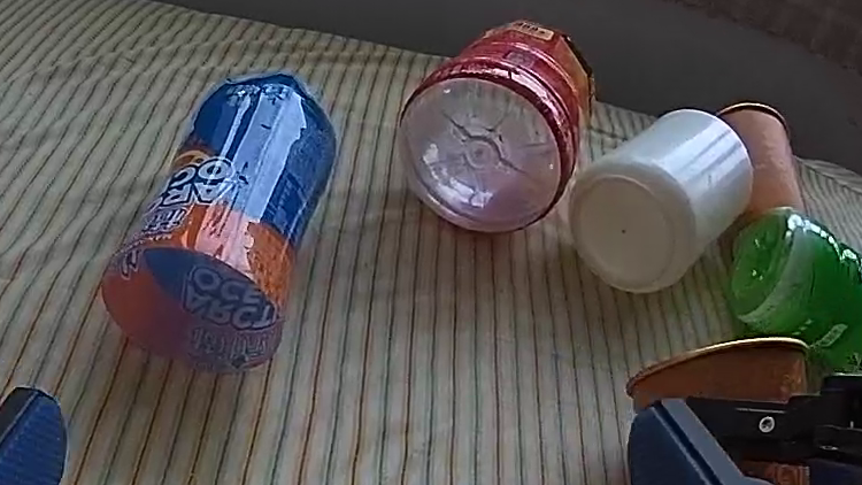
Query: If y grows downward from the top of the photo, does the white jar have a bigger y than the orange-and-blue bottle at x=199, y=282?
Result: no
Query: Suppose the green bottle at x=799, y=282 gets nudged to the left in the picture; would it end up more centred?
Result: yes
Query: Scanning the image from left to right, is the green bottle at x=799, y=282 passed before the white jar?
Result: no
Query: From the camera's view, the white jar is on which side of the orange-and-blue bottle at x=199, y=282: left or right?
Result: right
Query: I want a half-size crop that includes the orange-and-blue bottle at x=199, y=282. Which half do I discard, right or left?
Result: right
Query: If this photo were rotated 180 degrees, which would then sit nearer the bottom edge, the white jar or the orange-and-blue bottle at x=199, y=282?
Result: the white jar
